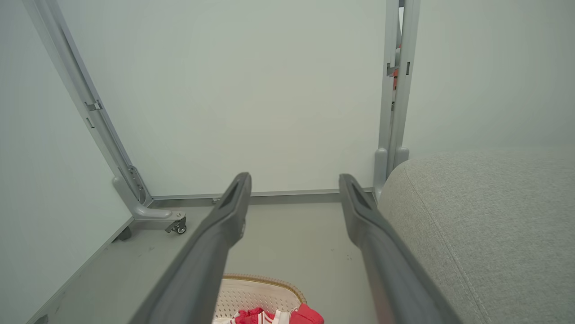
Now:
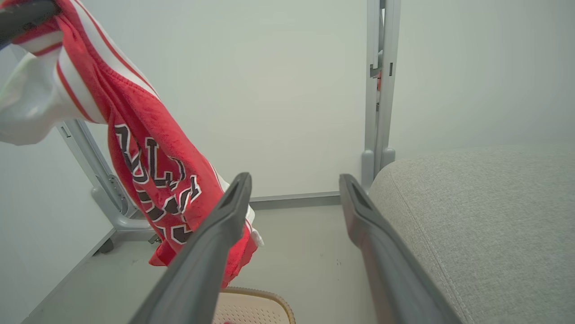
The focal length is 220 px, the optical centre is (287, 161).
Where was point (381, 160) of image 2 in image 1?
[394, 158]
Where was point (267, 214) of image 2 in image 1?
[279, 209]
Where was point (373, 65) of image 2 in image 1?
[390, 64]
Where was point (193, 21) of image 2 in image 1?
[215, 19]
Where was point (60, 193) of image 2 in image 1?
[84, 181]
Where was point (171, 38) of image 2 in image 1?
[193, 34]
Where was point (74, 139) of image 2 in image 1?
[97, 130]
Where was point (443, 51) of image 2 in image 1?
[461, 51]
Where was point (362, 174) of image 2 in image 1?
[375, 171]
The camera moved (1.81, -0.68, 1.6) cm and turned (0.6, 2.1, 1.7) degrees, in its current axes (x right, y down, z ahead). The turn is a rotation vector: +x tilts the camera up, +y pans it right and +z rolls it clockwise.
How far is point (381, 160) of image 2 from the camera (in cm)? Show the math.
Same point in image 1: (394, 158)
Lens distortion: small
With the camera's turn undone = (394, 158) rotated by (-0.6, -2.1, -1.7) degrees = (384, 157)
Disparity in x = 384 - 381 = 3 px, too small to triangulate
Depth ~ 73.9 cm
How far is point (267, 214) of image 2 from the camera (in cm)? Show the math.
Same point in image 1: (279, 209)
Lens distortion: small
With the camera's turn undone = (279, 209) rotated by (-0.6, -2.1, -1.7) degrees = (272, 212)
Disparity in x = 272 - 267 = 5 px, too small to triangulate
Depth ~ 87.2 cm
